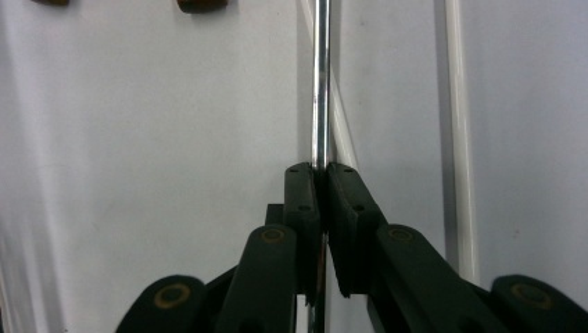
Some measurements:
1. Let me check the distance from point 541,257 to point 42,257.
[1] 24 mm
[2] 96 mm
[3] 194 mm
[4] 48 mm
[3]
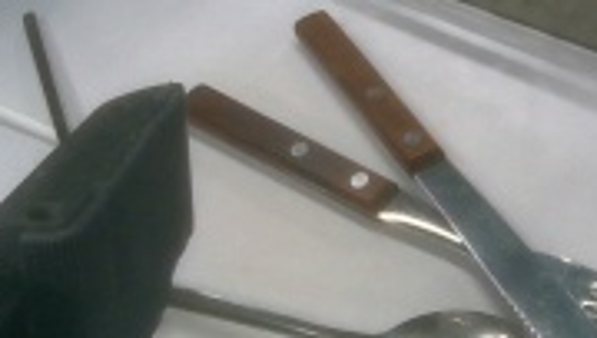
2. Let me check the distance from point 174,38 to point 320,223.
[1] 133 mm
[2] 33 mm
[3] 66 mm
[1]
